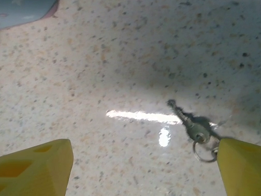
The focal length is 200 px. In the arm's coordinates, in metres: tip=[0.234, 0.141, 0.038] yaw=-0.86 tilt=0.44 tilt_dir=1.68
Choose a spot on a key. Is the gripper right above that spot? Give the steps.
Key: pixel (188, 122)
Going straight down, the gripper lands at: (163, 121)
Error right in the image ~ 0.015 m
Error up in the image ~ 0.002 m
Image right, in the arm's axes = (cos(yaw), sin(yaw)) = (cos(-0.86), sin(-0.86)) = (0.652, -0.758)
Image up, in the arm's axes = (-sin(yaw), cos(yaw)) = (0.758, 0.652)
Move = error right * image right + error up * image up = 0.015 * (0.652, -0.758) + 0.002 * (0.758, 0.652) = (0.011, -0.010) m
New position = tip + move = (0.234, 0.141) + (0.011, -0.010) = (0.245, 0.131) m
Distance to move = sqrt(0.011**2 + (-0.010)**2) = 0.015 m
Lined up (within 0.02 m)? 0.015 < 0.02, so yes
